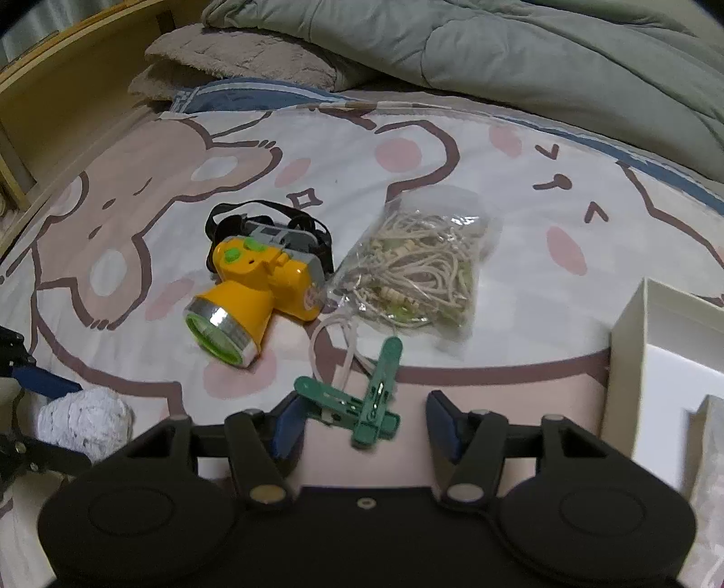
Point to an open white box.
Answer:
[670, 339]

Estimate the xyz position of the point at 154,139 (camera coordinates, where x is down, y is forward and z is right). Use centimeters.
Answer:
(-26.7, 38.8, -33.0)

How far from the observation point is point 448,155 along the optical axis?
0.882 ft

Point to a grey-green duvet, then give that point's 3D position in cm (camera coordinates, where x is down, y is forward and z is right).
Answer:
(498,59), at (-36.8, 35.8, 18.6)

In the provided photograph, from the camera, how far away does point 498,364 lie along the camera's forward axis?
17.4cm

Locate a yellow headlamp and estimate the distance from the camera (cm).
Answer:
[258, 281], 18.0 cm

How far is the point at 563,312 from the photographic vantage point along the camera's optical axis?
18.8 centimetres

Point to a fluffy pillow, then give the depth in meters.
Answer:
(240, 59), 0.401 meters

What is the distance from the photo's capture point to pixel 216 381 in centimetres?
18.4

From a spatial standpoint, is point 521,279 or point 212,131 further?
point 212,131

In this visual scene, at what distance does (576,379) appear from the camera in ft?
0.53

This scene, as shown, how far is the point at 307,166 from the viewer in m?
0.30

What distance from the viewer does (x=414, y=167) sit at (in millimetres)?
268

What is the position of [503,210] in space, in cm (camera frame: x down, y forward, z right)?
(-7.9, 23.6, 10.3)

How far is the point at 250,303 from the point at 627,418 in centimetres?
19.8

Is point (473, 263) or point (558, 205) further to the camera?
point (558, 205)

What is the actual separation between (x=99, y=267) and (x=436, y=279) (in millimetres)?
324

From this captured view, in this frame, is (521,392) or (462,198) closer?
(521,392)

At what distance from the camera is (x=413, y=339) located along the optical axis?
18.8 centimetres

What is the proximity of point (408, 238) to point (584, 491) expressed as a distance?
6.80 inches

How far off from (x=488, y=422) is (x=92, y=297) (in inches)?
13.30
